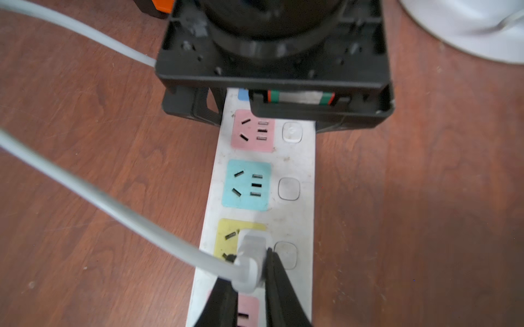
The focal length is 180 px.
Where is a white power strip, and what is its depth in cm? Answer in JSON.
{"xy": [286, 218], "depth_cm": 12.4}
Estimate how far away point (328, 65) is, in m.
0.08
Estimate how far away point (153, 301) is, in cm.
14.4
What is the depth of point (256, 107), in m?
0.10
